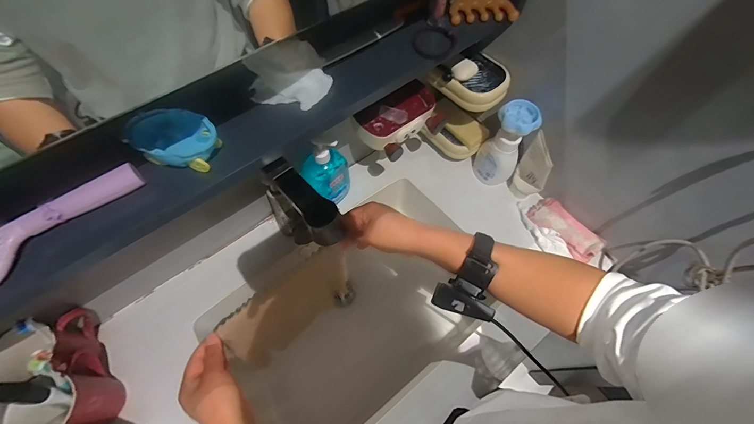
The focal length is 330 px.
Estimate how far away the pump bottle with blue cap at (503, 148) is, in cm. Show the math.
Edge pixels: (530, 101), (481, 182)
True span ≈ 18.7 cm
Apparent span = √((530 - 481)² + (182 - 101)²) = 95 px
Distance from the camera = focal length · true span / apparent span = 330 · 18.7 / 95 = 65.0 cm
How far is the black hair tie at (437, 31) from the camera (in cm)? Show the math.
Edge pixels: (411, 43), (456, 43)
True span ≈ 6.3 cm
Apparent span = 456 - 411 = 45 px
Distance from the camera = focal length · true span / apparent span = 330 · 6.3 / 45 = 46.2 cm
